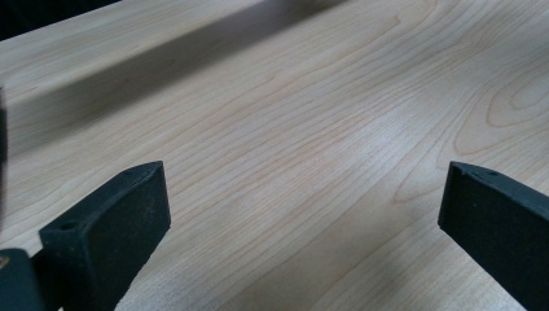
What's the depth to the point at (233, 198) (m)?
about 0.16 m
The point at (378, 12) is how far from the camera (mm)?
about 289 mm
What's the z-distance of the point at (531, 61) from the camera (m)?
about 0.20 m
